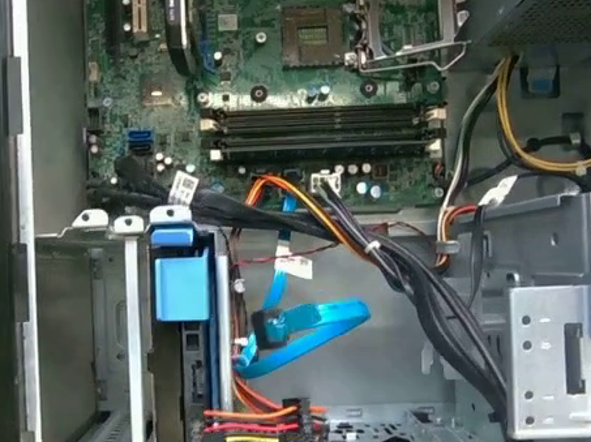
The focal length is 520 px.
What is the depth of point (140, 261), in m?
0.23
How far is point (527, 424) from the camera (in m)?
0.20
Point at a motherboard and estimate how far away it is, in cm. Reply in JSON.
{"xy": [245, 59], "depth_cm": 35.6}
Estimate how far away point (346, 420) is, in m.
0.36
